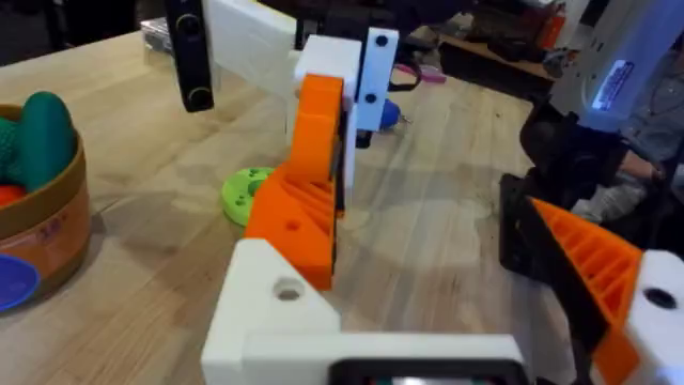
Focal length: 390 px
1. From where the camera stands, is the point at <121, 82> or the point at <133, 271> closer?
the point at <133, 271>
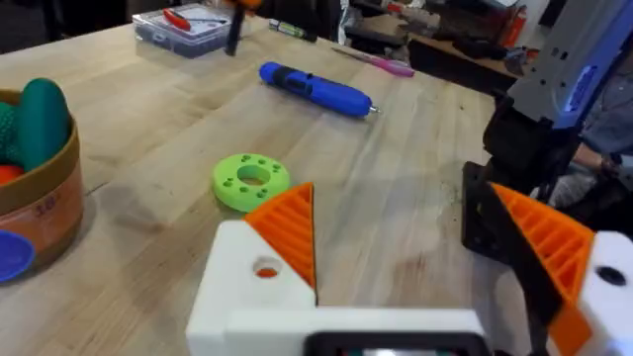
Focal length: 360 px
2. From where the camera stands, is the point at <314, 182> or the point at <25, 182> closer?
the point at <25, 182>
